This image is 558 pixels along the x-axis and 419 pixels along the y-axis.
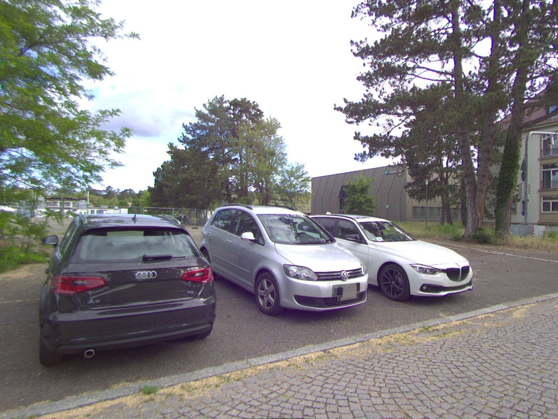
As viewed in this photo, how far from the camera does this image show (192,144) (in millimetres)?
51504

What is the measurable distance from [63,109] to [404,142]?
12.8 metres

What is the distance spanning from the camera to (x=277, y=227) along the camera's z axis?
702 centimetres

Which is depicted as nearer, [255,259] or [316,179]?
[255,259]

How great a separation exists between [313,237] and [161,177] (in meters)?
71.4

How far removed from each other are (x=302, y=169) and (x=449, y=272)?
3971cm

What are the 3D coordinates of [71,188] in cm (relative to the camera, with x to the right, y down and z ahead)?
(-650, -65, 1083)

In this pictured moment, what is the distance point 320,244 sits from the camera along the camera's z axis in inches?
213

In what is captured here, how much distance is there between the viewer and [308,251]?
16.9ft

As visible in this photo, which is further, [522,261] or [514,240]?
[514,240]

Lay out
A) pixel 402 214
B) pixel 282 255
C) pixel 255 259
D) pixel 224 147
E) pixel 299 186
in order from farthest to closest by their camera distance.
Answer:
pixel 402 214, pixel 224 147, pixel 299 186, pixel 255 259, pixel 282 255

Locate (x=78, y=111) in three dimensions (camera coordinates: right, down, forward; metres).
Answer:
(-4.65, -2.19, 8.04)

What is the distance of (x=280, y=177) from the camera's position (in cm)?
4637

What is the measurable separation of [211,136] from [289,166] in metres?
12.2

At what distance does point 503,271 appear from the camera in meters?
8.85

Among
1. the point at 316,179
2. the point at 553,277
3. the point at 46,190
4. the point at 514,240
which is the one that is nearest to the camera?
the point at 553,277

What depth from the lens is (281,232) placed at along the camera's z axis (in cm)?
700

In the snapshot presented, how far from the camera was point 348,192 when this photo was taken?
4966 cm

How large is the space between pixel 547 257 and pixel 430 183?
31565mm

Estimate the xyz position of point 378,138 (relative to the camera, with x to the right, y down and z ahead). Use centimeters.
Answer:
(480, -331, 1657)

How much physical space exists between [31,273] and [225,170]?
36952 millimetres

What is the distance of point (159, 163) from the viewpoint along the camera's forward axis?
7512 centimetres

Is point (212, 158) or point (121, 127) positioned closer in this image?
point (121, 127)
